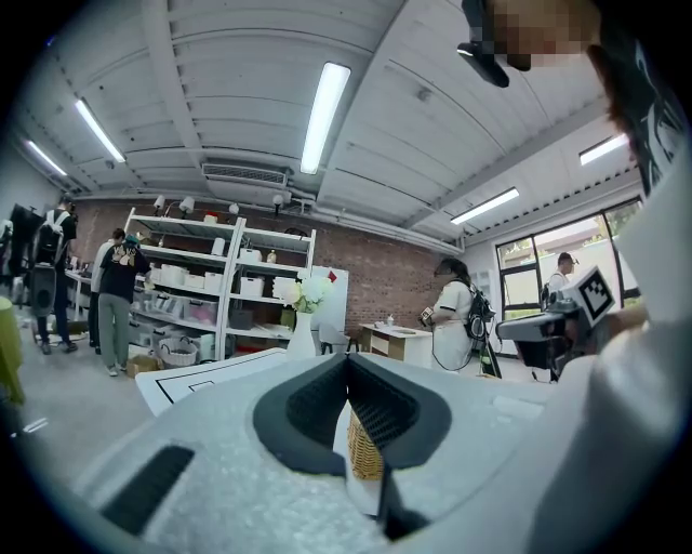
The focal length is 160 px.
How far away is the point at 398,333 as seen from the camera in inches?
71.06

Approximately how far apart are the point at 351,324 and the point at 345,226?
6.094 ft

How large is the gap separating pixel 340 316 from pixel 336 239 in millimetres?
1505

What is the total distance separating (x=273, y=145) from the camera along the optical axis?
5.603 ft

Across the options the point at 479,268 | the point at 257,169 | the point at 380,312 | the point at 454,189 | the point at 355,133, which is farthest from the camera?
the point at 479,268

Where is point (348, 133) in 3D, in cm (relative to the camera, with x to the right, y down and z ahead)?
(2.2, -148.6, 141.9)

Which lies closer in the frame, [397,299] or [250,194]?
[250,194]

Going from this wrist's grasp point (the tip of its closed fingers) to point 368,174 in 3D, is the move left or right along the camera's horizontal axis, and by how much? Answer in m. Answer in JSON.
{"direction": "right", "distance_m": 0.314}

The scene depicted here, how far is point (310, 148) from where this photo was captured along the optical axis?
141.3 centimetres

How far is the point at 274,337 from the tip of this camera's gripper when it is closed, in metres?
1.966

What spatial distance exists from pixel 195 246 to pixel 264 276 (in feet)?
4.372

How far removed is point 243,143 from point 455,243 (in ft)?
16.822

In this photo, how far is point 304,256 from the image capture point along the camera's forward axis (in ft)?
8.910

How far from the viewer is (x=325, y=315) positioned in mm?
2097

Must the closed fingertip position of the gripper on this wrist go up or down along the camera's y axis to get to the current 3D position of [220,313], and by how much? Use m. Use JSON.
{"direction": "down", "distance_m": 0.408}

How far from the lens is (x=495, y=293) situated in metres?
2.896

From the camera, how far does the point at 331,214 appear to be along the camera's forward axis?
8.915 ft

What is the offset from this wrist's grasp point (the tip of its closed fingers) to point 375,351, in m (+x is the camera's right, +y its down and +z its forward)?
(0.410, 1.057, 2.090)

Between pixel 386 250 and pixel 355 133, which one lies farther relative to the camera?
pixel 386 250

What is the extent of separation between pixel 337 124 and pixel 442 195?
2020 millimetres

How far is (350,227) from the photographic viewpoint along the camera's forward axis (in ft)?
10.443

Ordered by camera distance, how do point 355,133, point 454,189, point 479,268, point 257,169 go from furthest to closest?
1. point 479,268
2. point 454,189
3. point 257,169
4. point 355,133

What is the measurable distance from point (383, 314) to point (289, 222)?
2475 mm

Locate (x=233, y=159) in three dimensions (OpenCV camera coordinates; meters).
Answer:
(-1.694, -1.708, 1.852)

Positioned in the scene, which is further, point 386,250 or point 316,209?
point 386,250

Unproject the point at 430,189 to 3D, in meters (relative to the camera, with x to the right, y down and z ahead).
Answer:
(1.387, -1.386, 2.350)

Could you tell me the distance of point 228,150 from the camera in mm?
1537
